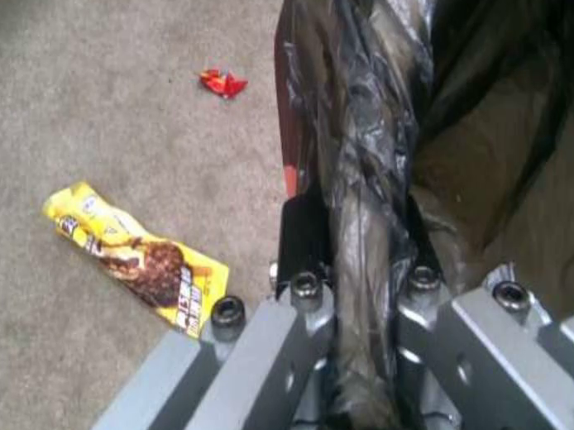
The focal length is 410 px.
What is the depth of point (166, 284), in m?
0.43
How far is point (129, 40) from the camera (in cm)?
63.4
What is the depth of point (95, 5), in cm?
65.2
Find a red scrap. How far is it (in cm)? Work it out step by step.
Position in the image: (223, 83)
Edges: (200, 73), (240, 92)
Size in pixels = sqrt((240 - 200)^2 + (92 - 73)^2) = 44 px
Physical size ≈ 6.5 cm
Depth = focal length * physical size / size in pixels = 410 * 6.5 / 44 = 60.6 cm
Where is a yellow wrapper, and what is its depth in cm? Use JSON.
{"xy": [138, 259], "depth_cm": 43.9}
